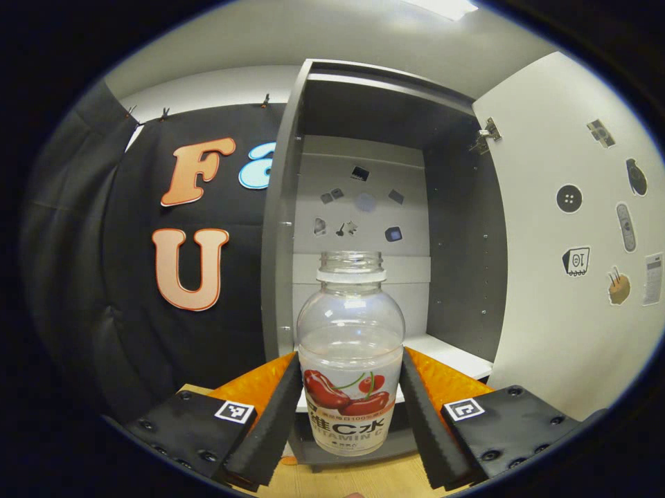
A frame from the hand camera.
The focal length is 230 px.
Query: How far away from the viewer does the white shelf near [453, 355] sit? Use cm.
Result: 35.6
Query: Which is nearer in depth, the open grey cabinet near [350, 103] or the spot at [334, 218]?
Result: open grey cabinet near [350, 103]
Query: Quick one: depth of the spot at [181, 263]? Use cm.
Result: 62.7
Query: What's the distance from my viewpoint to the spot at [220, 367]? Use cm.
Result: 59.9
Query: How far back from the lens is the spot at [235, 310]? Use cm.
Result: 62.8
Query: How far off is the spot at [252, 172] from whoever took this picture? Use cm.
Result: 71.6
Query: Roughly how far is the white shelf near [453, 355] from the spot at [252, 172] in the actual scene? Use cm.
Result: 85.4
